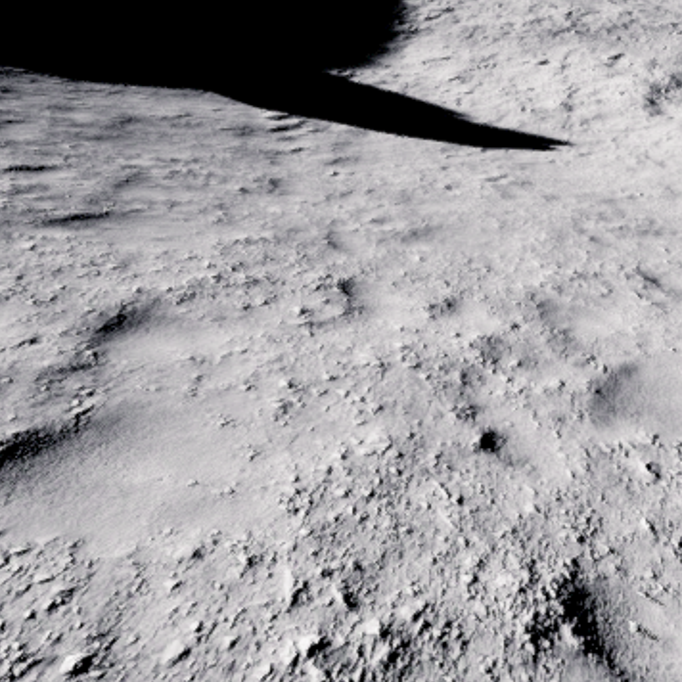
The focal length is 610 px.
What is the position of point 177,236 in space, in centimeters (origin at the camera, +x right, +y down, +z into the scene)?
(-178, -120, 721)

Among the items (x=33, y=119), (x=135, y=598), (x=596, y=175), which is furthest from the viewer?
(x=596, y=175)

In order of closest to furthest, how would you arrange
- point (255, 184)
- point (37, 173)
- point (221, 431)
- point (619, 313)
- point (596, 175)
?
point (221, 431) → point (619, 313) → point (37, 173) → point (255, 184) → point (596, 175)

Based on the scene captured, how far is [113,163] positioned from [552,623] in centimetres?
877

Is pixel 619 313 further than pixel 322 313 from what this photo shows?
Yes

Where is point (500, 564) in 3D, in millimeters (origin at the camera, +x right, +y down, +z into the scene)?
(866, 1178, 3248)

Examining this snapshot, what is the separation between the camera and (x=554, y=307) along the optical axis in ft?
21.3

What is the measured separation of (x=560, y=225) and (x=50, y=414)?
785 centimetres

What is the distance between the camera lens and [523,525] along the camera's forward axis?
138 inches

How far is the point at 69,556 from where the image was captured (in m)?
3.10

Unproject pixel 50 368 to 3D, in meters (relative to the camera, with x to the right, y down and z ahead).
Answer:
(-1.90, 0.16, 4.50)

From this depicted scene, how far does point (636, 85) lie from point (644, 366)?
19736 mm

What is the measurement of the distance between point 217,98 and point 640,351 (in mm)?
13215

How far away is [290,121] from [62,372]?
11713mm

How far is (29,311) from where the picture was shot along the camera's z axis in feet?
17.1

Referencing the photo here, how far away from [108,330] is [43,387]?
88 centimetres

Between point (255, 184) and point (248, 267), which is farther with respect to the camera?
point (255, 184)

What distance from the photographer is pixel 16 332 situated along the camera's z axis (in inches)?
192

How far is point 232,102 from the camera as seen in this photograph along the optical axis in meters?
15.7

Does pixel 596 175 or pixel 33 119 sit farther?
pixel 596 175

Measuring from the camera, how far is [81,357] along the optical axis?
4678 millimetres

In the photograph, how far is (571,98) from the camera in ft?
63.7

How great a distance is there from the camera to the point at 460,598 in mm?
3036
